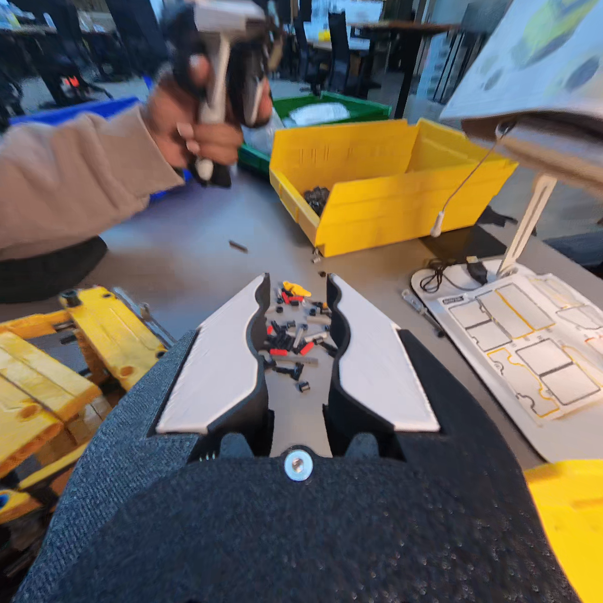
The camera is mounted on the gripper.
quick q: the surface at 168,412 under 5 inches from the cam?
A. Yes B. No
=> A. Yes
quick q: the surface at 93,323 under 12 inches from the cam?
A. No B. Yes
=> B. Yes
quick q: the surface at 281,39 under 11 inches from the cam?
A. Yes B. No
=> A. Yes
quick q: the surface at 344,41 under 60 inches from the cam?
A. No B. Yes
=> A. No
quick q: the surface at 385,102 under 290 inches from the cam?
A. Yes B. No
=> A. Yes
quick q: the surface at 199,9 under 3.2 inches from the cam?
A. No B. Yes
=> A. No
